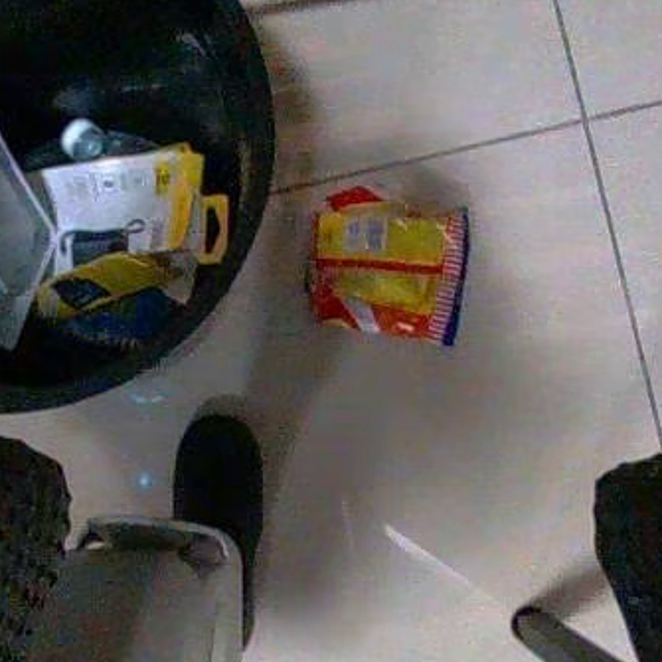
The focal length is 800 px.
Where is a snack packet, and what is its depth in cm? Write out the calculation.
Location: (390, 263)
Opposite edges: (312, 251), (464, 275)
Size in the image = sqrt((464 - 312)**2 + (275 - 251)**2) = 154 px
Real size ~ 11.2 cm
Depth = focal length * real size / size in the image = 800 * 11.2 / 154 = 58.2 cm
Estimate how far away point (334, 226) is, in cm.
57.8
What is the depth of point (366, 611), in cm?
61.3
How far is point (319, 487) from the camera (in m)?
0.608
